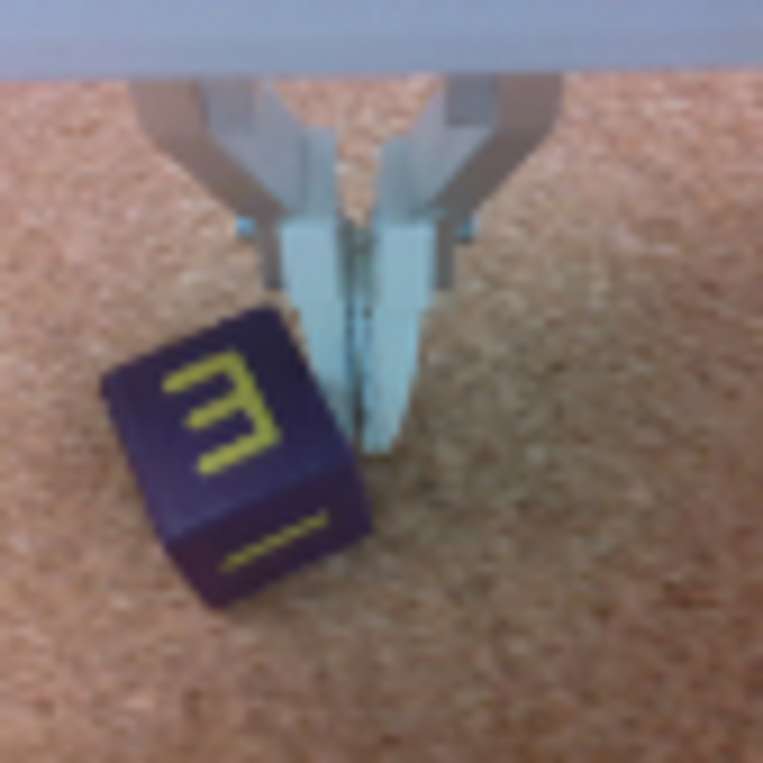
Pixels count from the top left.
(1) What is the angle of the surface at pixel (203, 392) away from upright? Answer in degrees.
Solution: 87
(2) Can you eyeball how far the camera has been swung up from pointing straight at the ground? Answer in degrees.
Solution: 30
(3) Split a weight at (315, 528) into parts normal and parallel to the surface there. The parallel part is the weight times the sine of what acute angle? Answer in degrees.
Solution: 89
